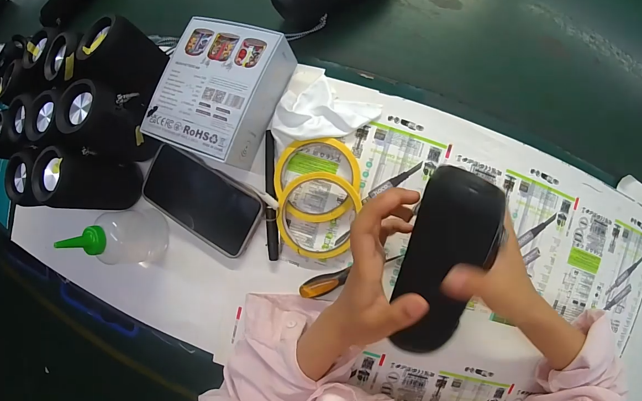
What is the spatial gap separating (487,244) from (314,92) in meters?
0.248

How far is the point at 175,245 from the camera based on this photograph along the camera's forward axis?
1.307 feet

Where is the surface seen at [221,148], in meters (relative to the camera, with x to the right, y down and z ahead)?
(-0.097, -0.051, 0.316)

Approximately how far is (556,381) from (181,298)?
1.524 feet

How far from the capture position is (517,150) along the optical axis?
0.343m

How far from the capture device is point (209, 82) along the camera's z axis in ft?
1.046

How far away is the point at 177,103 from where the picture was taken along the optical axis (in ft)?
1.063

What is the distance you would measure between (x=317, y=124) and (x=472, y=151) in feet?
0.574

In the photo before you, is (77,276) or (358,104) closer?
(358,104)

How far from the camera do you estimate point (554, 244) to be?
13.14 inches

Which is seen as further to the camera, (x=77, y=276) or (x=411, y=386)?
(x=77, y=276)

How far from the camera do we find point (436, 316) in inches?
10.07

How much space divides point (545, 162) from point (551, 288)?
0.156 meters

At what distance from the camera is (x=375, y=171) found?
0.369 meters

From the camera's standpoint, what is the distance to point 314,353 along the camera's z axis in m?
0.293

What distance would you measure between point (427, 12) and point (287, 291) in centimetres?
39.2

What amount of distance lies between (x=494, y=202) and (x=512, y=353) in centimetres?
24.0

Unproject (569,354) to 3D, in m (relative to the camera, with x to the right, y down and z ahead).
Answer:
(0.253, 0.155, 0.252)

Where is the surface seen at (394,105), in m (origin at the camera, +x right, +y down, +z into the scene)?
(0.080, -0.108, 0.365)

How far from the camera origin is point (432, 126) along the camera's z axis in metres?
0.359
